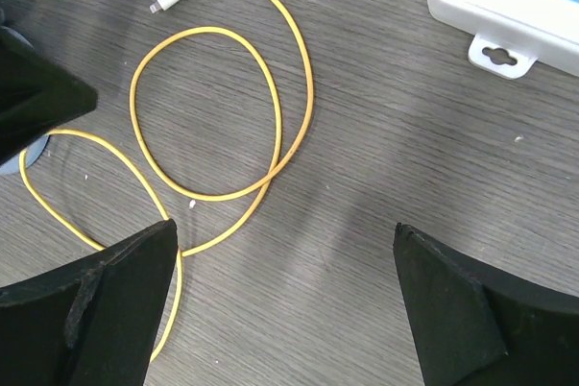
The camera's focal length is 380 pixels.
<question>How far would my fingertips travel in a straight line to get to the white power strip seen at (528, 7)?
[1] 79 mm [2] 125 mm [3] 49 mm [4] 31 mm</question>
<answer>2</answer>
